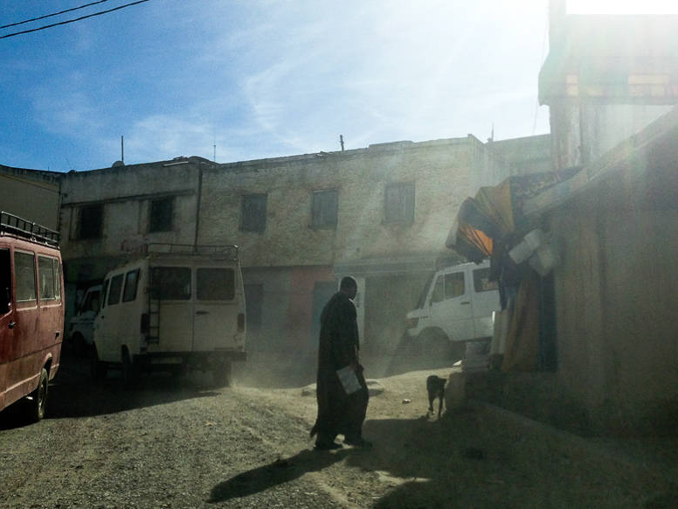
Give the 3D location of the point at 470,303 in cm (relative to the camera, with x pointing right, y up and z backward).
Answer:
(279, -105, -1385)

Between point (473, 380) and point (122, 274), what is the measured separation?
24.1 feet

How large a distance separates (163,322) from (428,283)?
260 inches

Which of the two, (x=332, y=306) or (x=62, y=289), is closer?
(x=332, y=306)

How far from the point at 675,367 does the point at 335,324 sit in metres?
3.24

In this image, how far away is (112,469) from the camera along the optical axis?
556cm

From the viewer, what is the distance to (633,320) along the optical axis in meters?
6.16

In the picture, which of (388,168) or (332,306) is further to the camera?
(388,168)

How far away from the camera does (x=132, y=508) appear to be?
439 centimetres

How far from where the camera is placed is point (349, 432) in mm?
6589

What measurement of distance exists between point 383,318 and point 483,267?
25.8ft

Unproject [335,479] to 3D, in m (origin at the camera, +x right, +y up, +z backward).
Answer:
(-0.03, -1.86, -5.36)

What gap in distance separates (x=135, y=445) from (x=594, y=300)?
4.89m

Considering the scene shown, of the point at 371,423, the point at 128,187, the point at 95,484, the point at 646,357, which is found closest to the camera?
the point at 95,484

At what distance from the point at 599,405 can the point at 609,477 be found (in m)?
1.36

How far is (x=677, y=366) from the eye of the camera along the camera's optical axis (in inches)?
238

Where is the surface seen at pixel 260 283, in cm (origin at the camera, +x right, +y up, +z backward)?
(-296, -110, -2436)

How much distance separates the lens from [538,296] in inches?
329

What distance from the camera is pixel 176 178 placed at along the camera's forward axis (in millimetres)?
26626

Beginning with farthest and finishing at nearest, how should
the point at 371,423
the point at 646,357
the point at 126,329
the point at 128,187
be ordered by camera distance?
the point at 128,187
the point at 126,329
the point at 371,423
the point at 646,357

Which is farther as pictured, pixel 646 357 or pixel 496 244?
pixel 496 244

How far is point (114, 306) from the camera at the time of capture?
12583 mm

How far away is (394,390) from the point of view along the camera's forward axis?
433 inches
